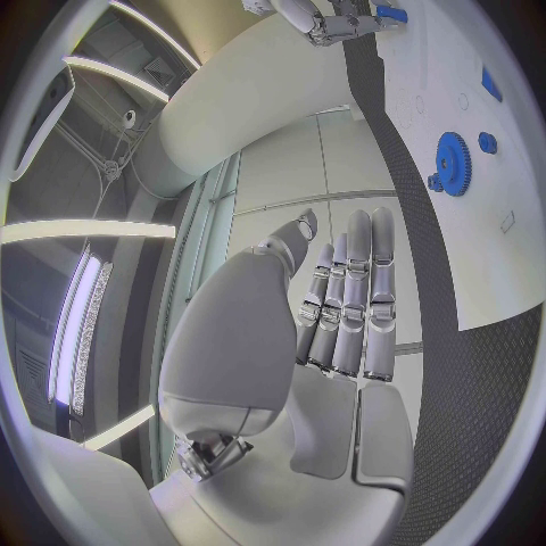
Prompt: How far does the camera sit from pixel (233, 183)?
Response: About 76.5 in.

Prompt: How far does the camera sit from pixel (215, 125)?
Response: About 44.8 in.

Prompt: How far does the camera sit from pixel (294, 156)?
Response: About 56.7 in.

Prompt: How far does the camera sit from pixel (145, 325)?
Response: About 56.0 in.

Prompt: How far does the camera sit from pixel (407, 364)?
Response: About 29.7 in.

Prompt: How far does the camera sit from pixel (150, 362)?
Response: About 49.5 in.

